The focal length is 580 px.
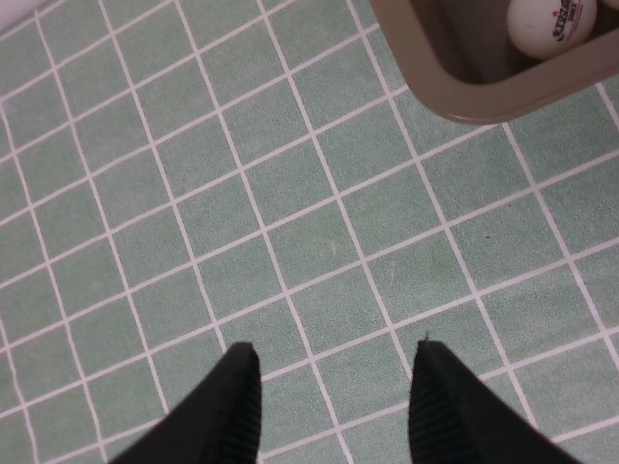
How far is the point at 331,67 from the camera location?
333 millimetres

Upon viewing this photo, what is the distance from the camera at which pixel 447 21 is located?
310 mm

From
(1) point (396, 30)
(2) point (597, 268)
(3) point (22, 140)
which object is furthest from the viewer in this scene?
(3) point (22, 140)

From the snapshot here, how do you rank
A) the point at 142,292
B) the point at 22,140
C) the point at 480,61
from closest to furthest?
the point at 480,61 → the point at 142,292 → the point at 22,140

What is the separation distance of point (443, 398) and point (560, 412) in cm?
22.2

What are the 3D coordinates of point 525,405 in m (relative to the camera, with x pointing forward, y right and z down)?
(0.287, 0.107, 0.086)

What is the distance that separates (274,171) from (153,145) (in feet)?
0.268

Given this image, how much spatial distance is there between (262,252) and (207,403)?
247 mm

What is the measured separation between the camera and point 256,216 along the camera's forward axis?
338mm

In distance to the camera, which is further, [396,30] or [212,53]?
[212,53]

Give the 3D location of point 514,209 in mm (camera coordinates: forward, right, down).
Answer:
(297, 105, -11)

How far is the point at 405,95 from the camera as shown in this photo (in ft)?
1.045

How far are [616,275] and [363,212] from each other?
129mm

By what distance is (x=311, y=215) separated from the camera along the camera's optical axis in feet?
1.077

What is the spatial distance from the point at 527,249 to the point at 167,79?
0.234 m

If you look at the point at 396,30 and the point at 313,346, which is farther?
the point at 313,346

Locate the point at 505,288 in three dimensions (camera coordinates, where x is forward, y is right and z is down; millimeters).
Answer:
(294, 100, 29)

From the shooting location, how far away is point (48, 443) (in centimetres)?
36.4

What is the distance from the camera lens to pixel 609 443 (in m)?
0.275

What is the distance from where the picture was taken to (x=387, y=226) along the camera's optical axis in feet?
1.033

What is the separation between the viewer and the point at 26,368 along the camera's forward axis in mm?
374

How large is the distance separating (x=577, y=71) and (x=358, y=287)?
15.5 cm

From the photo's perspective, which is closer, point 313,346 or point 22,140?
point 313,346
